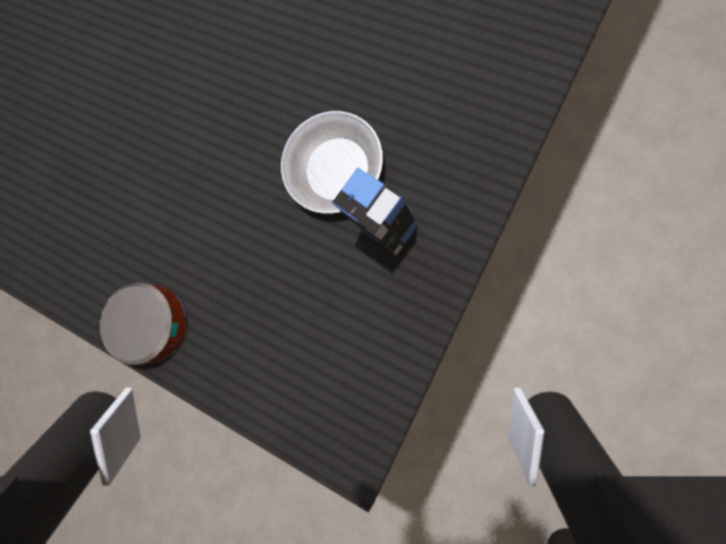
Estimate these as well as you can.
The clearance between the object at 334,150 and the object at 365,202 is 0.7cm.
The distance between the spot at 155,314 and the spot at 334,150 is 25.1cm.
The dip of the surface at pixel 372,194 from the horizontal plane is 0 degrees.
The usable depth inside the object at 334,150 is 2.3cm.
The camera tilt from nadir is 15 degrees.
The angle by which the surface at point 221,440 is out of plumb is 90 degrees.
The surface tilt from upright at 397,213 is 0 degrees.
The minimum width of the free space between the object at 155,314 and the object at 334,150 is 16.9cm.
